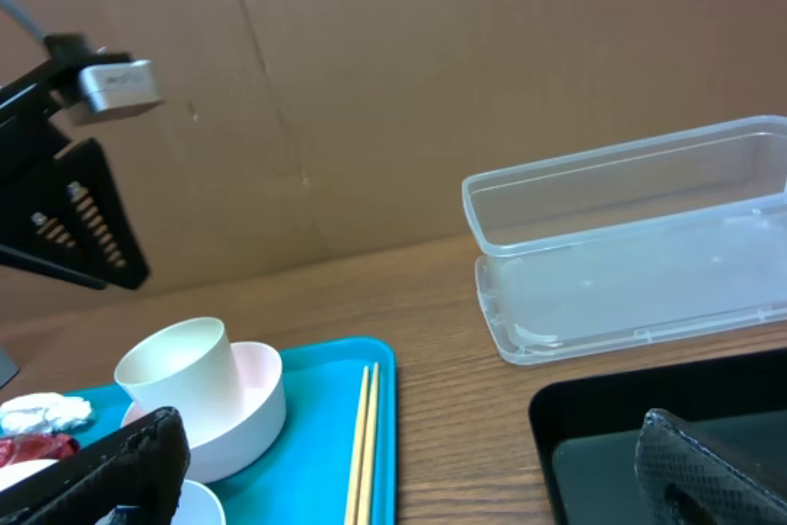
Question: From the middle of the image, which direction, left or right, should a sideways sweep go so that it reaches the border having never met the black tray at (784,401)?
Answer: Left

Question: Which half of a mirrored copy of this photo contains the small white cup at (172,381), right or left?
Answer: Right

